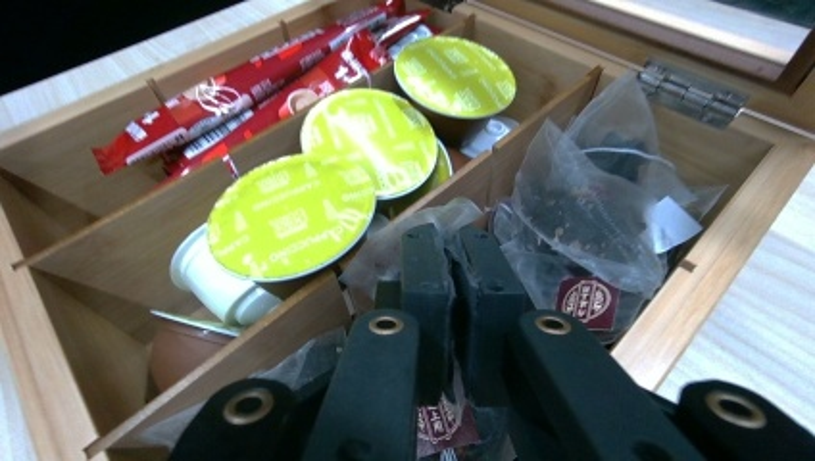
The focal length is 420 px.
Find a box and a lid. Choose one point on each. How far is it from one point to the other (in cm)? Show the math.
Box: pixel (95, 229), depth ≈ 13.5 cm
Lid: pixel (293, 214), depth ≈ 12.5 cm
Gap across the image ≈ 6.8 cm
Depth gap = 13.5 − 12.5 = 1.0 cm
Distance = √(gap across the image² + depth gap²) = √(6.8² + 1.0²) = 6.9 cm
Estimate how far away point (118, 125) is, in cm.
18.5
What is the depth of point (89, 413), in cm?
9.9
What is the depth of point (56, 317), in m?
0.119
